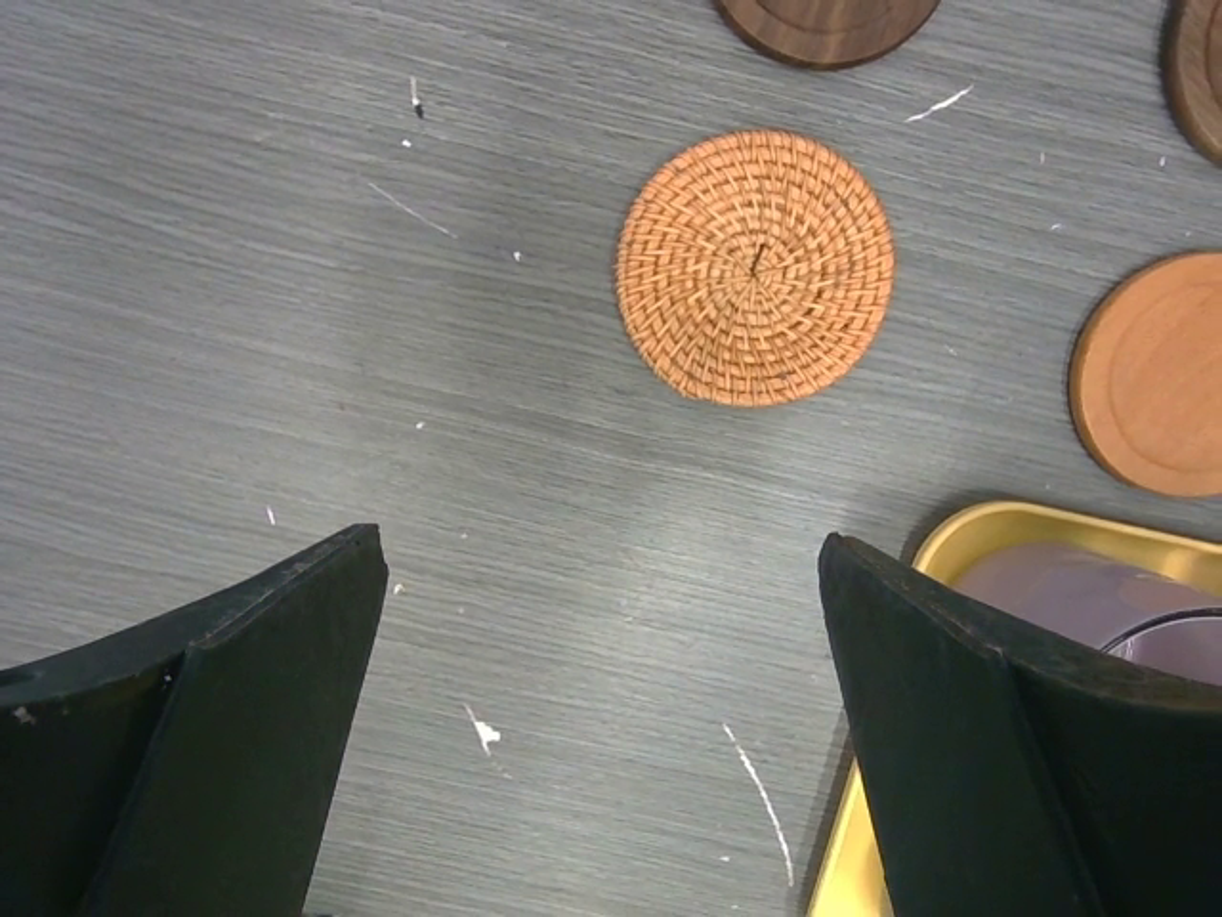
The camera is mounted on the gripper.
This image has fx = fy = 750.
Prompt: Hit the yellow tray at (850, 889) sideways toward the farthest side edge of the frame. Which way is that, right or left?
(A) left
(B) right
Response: (A)

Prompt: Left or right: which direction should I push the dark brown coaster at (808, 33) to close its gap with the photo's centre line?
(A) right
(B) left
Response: (B)

